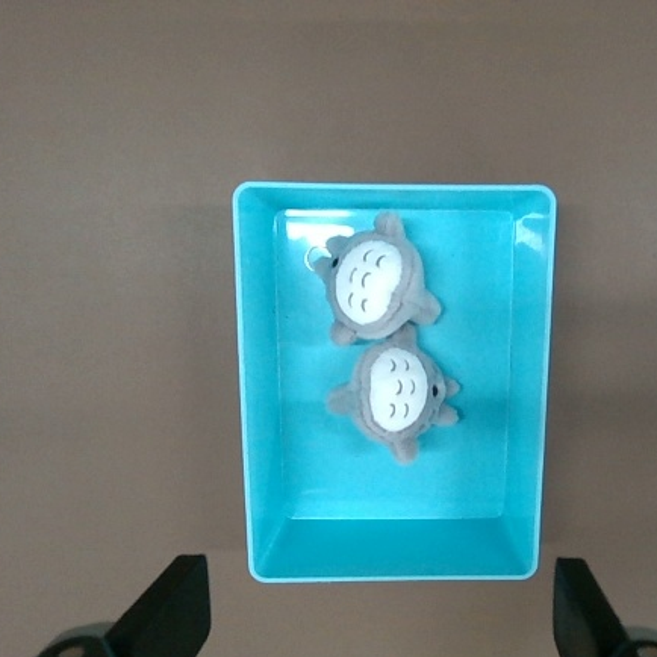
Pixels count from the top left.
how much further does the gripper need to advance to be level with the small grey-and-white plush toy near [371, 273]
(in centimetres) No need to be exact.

32 centimetres

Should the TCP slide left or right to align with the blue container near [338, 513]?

left

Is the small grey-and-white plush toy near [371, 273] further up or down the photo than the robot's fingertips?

up

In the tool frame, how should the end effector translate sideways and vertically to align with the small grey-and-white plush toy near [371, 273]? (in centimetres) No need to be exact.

3 centimetres to the left, 11 centimetres up

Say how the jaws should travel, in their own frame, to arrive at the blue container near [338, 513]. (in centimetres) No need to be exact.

7 centimetres to the left, 12 centimetres down, 41 centimetres forward

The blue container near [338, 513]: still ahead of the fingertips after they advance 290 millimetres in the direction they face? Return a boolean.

true

